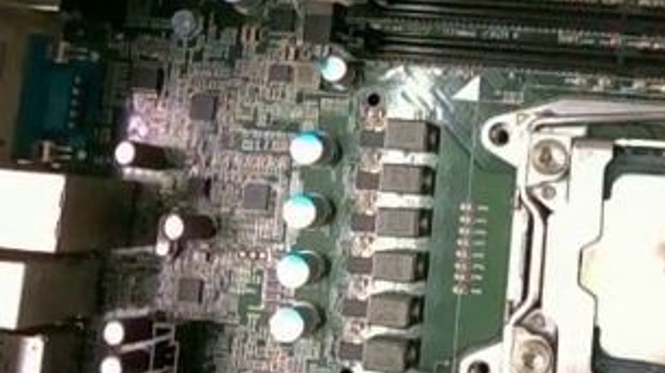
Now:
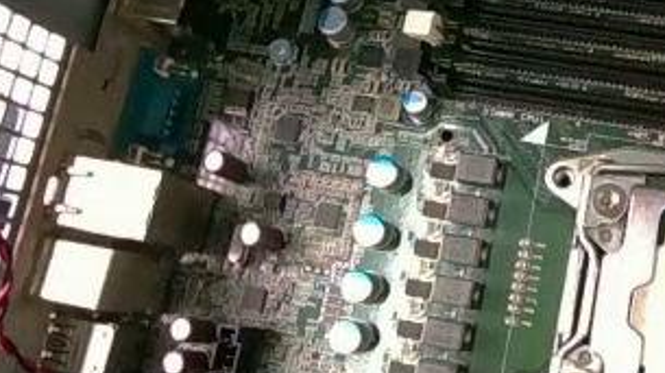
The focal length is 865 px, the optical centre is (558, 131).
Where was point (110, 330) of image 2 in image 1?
[38, 342]
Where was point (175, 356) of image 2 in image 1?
[112, 361]
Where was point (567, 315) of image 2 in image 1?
[517, 279]
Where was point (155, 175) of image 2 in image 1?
[58, 180]
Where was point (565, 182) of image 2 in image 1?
[503, 138]
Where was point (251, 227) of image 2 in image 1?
[174, 219]
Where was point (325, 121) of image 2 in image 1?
[242, 95]
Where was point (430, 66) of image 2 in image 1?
[344, 30]
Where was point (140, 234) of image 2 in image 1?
[50, 245]
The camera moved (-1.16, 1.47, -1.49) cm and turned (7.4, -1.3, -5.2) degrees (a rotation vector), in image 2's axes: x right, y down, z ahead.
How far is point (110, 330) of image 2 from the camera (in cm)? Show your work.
Same point in image 1: (38, 342)
Lens distortion: too large to triangulate
Estimated depth: about 20.6 cm
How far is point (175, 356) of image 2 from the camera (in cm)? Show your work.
Same point in image 1: (112, 361)
Lens distortion: small
Corrected for the turn = (112, 361) rotated by (-7.4, 1.3, 5.2) degrees = (94, 439)
Disparity in y = 439 - 356 = 83 px
Pixels from centre = 439 - 131 = 308 px
Depth = (focal length * move down - pixels from centre * move ahead) / disparity = (865 * 1.47 - 308 * (-1.49)) / 83 = (1271.55 - (-458.92)) / 83 = 1730.47 / 83 = 20.8 cm
